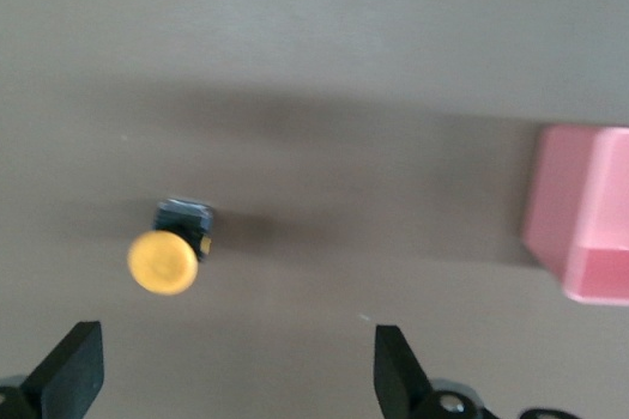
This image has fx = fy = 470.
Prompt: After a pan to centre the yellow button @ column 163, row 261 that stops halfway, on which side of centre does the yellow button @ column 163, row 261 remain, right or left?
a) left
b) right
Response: a

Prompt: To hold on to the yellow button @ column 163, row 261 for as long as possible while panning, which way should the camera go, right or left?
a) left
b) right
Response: a

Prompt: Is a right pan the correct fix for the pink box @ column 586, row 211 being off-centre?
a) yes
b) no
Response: a

